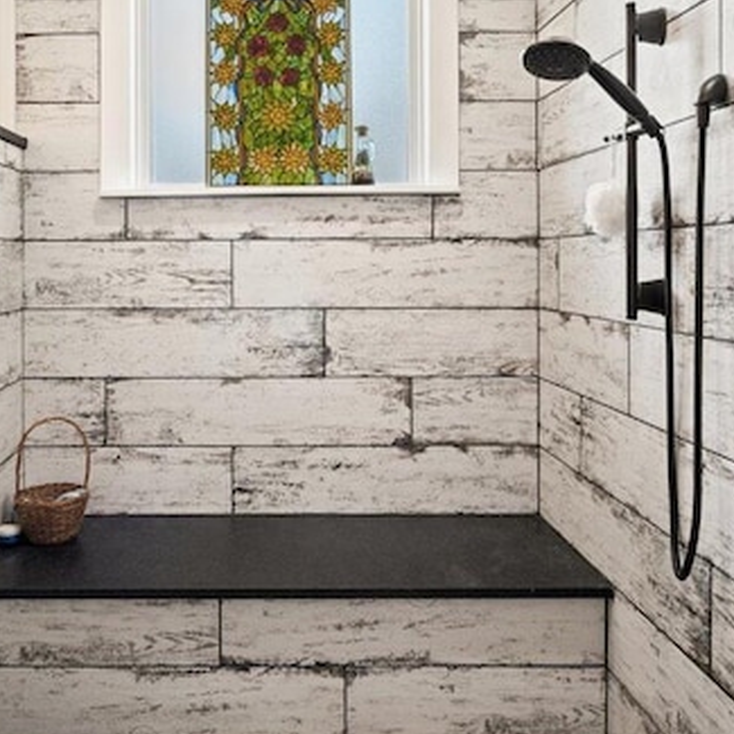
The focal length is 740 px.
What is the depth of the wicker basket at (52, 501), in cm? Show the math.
Opposite edges: (57, 415), (48, 546)
Physical size ≈ 34.2 cm
Size in the image = √((57 − 48)² + (546 − 415)²) = 131 px
Depth = focal length × physical size / size in the image = 740 × 34.2 / 131 = 193.2 cm
